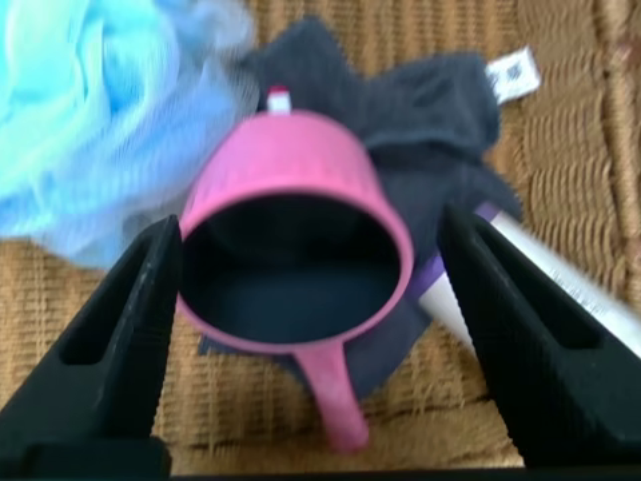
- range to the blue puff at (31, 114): 11.3 centimeters
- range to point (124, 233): 16.2 centimeters
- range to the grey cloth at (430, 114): 23.2 centimeters
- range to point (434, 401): 26.4 centimeters
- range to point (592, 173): 25.6 centimeters
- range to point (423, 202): 23.5 centimeters
